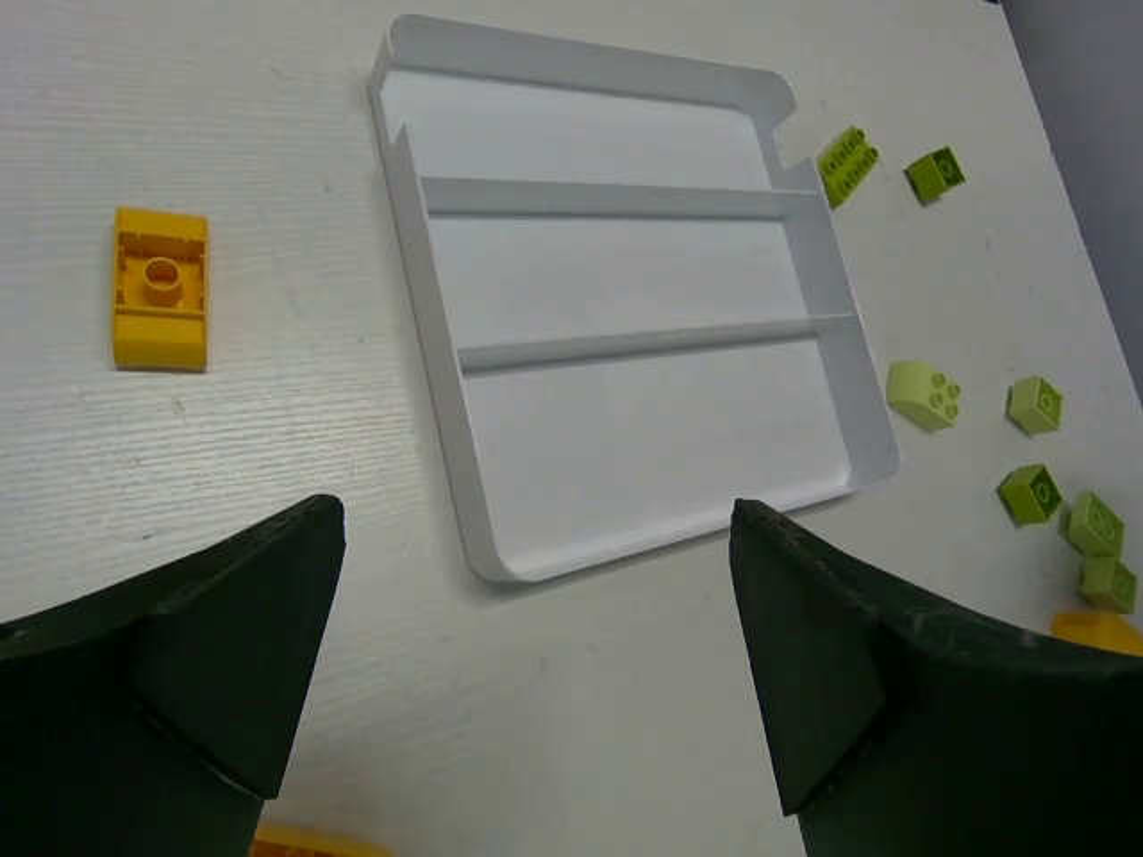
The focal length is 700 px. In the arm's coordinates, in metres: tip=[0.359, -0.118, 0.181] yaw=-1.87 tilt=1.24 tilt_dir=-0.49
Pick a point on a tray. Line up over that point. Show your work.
Tray: pixel (645, 349)
Where the gripper would land: (357, 580)
Error right in the image ≈ 0.140 m
Error up in the image ≈ 0.130 m
Image right, in the arm's axes = (cos(yaw), sin(yaw)) = (cos(-1.87), sin(-1.87)) = (-0.295, -0.956)
Image up, in the arm's axes = (-sin(yaw), cos(yaw)) = (0.956, -0.295)
Move = error right × image right + error up × image up = 0.140 × (-0.295, -0.956) + 0.130 × (0.956, -0.295) = (0.083, -0.172) m
New position = tip + move = (0.359, -0.118) + (0.083, -0.172) = (0.442, -0.290) m
Distance to move = √(0.083² + (-0.172)²) = 0.191 m
Lined up already (within 0.02 m)? 0.191 ≥ 0.02, so no
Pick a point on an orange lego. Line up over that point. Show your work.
Orange lego: pixel (161, 259)
Where the gripper would land: (357, 580)
Error right in the image ≈ -0.090 m
Error up in the image ≈ 0.111 m
Image right, in the arm's axes = (cos(yaw), sin(yaw)) = (cos(-1.87), sin(-1.87)) = (-0.295, -0.956)
Image up, in the arm's axes = (-sin(yaw), cos(yaw)) = (0.956, -0.295)
Move = error right × image right + error up × image up = -0.090 × (-0.295, -0.956) + 0.111 × (0.956, -0.295) = (0.133, 0.053) m
New position = tip + move = (0.359, -0.118) + (0.133, 0.053) = (0.492, -0.065) m
Distance to move = √(0.133² + 0.053²) = 0.143 m
Lined up already (within 0.02 m)? 0.143 ≥ 0.02, so no
